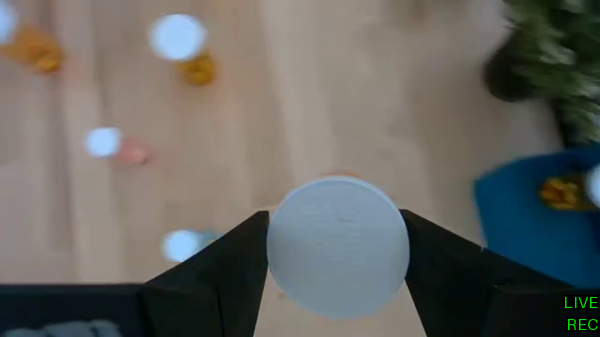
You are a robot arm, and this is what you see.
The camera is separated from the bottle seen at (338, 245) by 0.09 m.
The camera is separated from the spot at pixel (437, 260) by 0.08 m.
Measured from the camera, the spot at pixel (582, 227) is 0.32 m away.
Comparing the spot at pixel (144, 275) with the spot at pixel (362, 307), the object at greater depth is the spot at pixel (144, 275).
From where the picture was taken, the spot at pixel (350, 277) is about 0.09 m away.
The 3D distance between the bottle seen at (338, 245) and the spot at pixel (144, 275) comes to 0.29 m.
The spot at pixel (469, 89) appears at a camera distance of 0.34 m.
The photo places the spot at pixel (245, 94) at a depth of 0.34 m.
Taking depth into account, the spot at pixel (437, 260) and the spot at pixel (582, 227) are 0.36 m apart.
